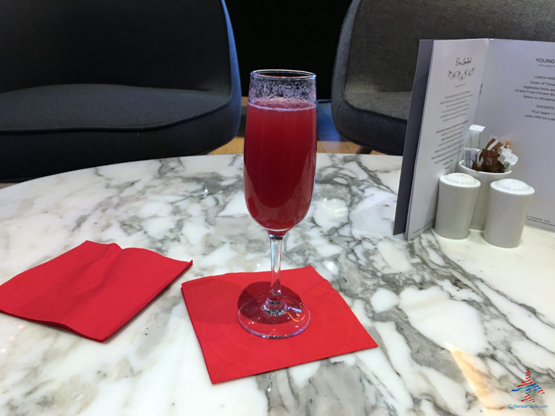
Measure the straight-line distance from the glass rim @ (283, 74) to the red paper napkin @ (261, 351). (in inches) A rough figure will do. roughly 8in
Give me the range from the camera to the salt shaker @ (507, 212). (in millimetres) roughly 615mm
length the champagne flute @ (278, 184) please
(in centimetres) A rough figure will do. roughly 20cm
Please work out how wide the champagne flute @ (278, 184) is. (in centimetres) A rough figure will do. roughly 5cm
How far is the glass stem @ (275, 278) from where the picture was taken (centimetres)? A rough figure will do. roughly 52cm
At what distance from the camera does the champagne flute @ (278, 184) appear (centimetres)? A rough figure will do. roughly 50cm
